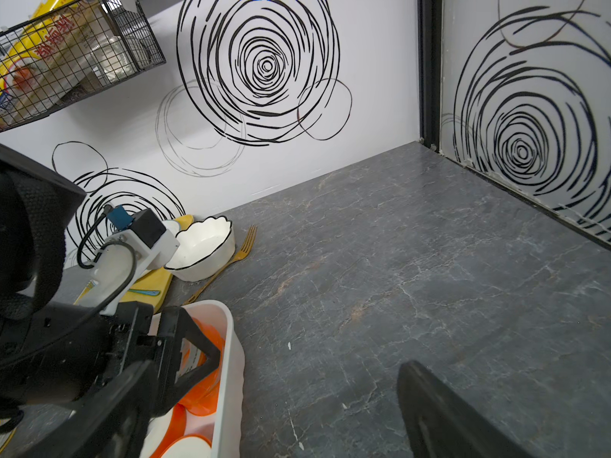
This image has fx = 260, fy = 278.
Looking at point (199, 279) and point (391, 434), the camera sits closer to point (391, 434).
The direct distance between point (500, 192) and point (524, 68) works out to 159 millimetres.
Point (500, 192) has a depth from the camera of 401 millimetres.
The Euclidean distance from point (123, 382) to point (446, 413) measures 94 millimetres.
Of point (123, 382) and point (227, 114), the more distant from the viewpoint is point (227, 114).
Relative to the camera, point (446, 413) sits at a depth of 75 millimetres.
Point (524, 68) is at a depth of 389 millimetres.
